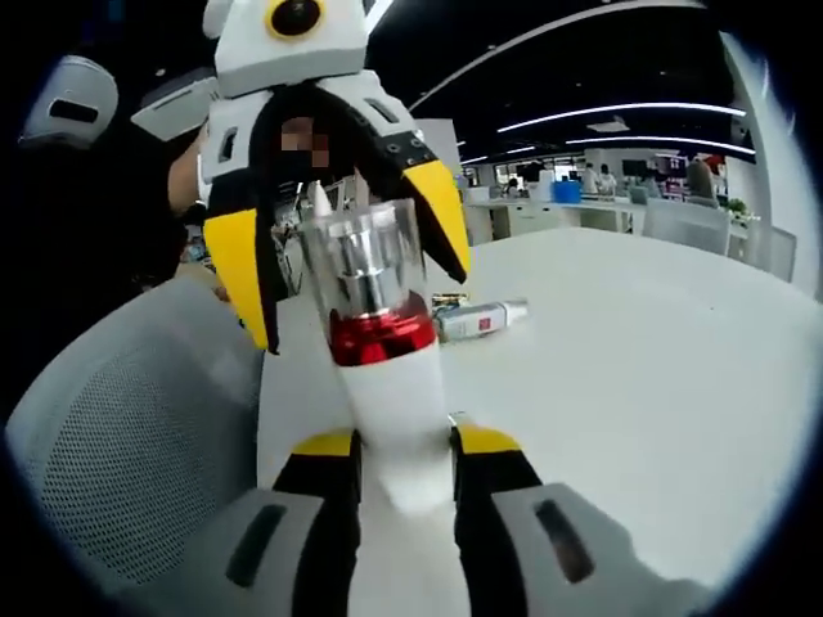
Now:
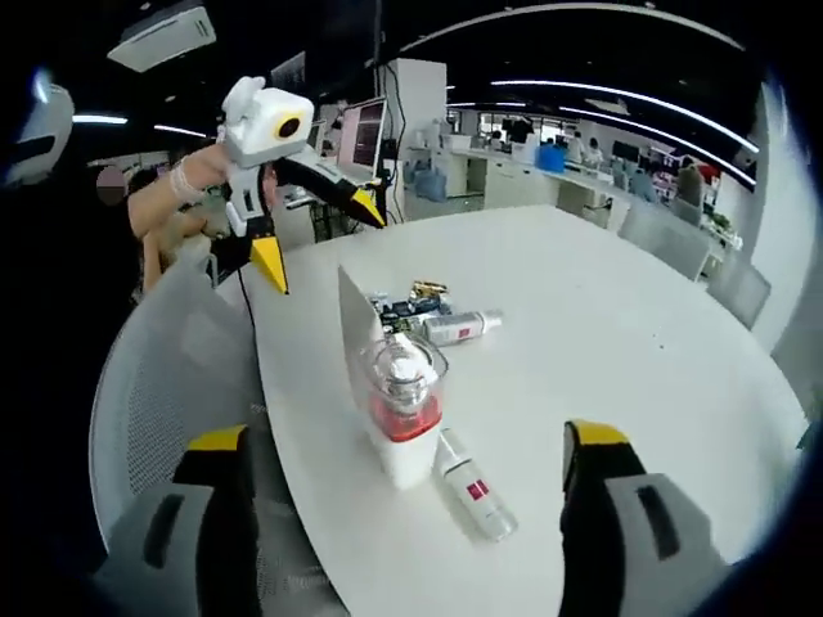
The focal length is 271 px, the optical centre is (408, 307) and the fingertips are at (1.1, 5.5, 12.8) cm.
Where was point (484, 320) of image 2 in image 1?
[506, 309]
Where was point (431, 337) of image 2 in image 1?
[446, 332]
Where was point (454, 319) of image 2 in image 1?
[472, 310]
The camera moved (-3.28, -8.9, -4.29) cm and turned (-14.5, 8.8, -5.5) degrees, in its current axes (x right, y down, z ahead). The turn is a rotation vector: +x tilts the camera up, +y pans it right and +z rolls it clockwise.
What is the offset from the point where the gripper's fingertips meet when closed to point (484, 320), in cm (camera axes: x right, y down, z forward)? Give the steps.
Match in image 1: (506, 309)
Lens distortion: small
Without the rotation = (506, 309) rotated by (14.5, -8.8, 5.5) degrees = (465, 248)
Parallax in y = 248 - 320 = -72 px
Pixels from centre = 248 - 307 = -59 px
Depth = (focal length * move down - pixels from centre * move ahead) / parallax = (271 * (-8.9) - (-59) * (-4.29)) / (-72) = (-2411.9 - 253.11) / (-72) = -2665.01 / (-72) = 37.0 cm
Right of the camera ≈ 10.5 cm
Down from the camera ≈ 1.9 cm
From the fingertips = (right, down, depth) - fingertips = (10.5, 1.9, 37.0) - (1.1, 5.5, 12.8) = (9.4, -3.6, 24.2) cm
Between the fingers? no
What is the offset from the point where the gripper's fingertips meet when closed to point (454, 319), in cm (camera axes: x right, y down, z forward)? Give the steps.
Match in image 1: (472, 310)
Lens distortion: small
Without the rotation = (472, 310) rotated by (14.5, -8.8, 5.5) degrees = (433, 245)
Parallax in y = 245 - 319 = -74 px
Pixels from centre = 245 - 307 = -62 px
Depth = (focal length * move down - pixels from centre * move ahead) / parallax = (271 * (-8.9) - (-62) * (-4.29)) / (-74) = (-2411.9 - 265.98) / (-74) = -2677.88 / (-74) = 36.2 cm
Right of the camera = (x - centre x) * depth / focal length = (454 - 408) * 36.2 / 271 = 6.1 cm
Down from the camera = (y - centre y) * depth / focal length = (319 - 307) * 36.2 / 271 = 1.6 cm
From the fingertips = (right, down, depth) - fingertips = (6.1, 1.6, 36.2) - (1.1, 5.5, 12.8) = (5.0, -3.9, 23.4) cm
Between the fingers? no
